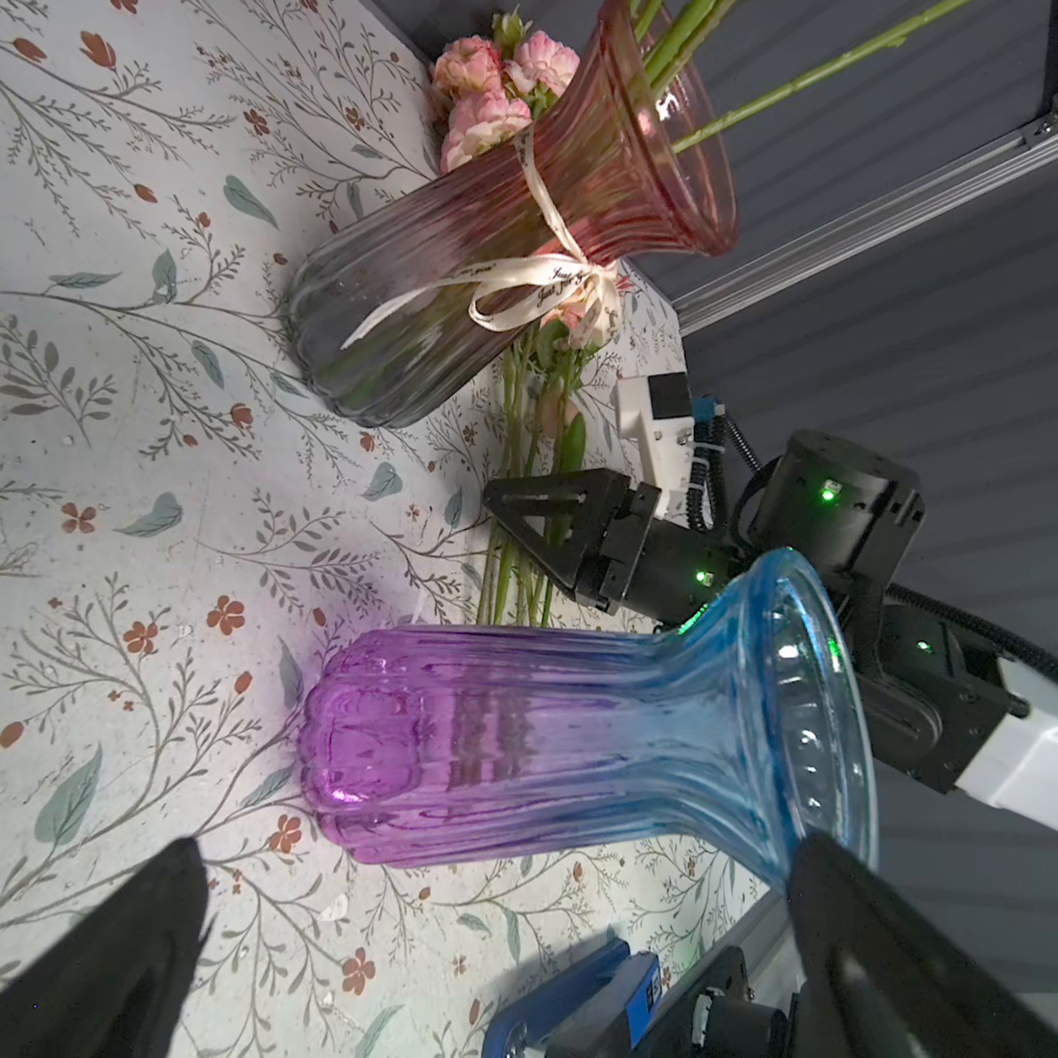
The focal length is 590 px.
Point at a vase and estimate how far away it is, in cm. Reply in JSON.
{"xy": [482, 743], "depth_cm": 21.5}
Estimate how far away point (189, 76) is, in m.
0.314
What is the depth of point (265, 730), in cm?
27.2
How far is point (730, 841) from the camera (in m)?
0.162
